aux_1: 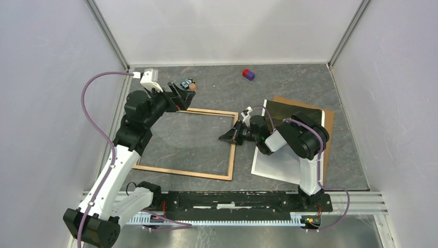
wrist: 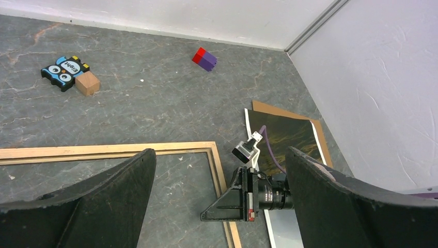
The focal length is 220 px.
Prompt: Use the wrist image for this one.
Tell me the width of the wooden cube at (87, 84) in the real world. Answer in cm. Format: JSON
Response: {"result_cm": 4.1}

